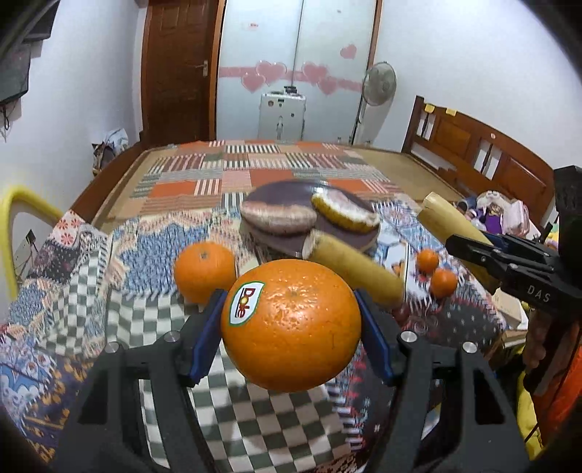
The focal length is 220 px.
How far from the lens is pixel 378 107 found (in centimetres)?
174.7

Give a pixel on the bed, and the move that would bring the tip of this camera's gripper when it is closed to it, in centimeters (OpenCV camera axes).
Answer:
(276, 171), offset (-6.3, -30.3, 79.7)

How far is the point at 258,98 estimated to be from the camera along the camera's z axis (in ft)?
5.88

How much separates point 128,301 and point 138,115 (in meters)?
2.84

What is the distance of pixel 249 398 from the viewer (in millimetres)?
136

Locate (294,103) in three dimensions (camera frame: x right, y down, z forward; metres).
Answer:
(0.024, -1.037, 1.550)

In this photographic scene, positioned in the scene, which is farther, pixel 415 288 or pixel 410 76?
pixel 410 76

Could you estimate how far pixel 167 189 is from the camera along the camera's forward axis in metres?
0.73

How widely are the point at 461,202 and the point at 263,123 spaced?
1517mm

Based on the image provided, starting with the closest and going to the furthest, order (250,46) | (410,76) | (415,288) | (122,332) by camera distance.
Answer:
(122,332)
(415,288)
(410,76)
(250,46)

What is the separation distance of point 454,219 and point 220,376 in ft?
0.79

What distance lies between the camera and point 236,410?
0.13 metres

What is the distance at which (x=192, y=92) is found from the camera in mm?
2001

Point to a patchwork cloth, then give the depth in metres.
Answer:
[109,328], 0.140 metres

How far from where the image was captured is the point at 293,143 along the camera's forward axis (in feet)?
4.25

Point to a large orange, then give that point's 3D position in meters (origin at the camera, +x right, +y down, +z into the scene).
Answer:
[291, 324], at (0.000, 0.033, 0.079)

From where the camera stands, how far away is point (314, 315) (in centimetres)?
8.2

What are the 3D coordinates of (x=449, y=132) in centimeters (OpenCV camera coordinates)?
(107.7, -69.6, 113.3)

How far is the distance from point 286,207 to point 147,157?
43.16 inches

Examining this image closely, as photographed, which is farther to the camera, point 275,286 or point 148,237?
point 148,237
